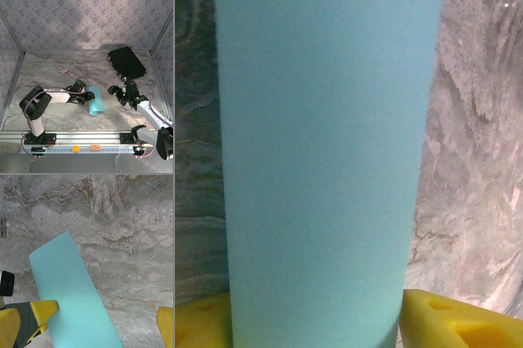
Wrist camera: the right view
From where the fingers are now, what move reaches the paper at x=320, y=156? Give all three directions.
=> 0.0 centimetres left, 5.3 centimetres up, 1.6 centimetres back.
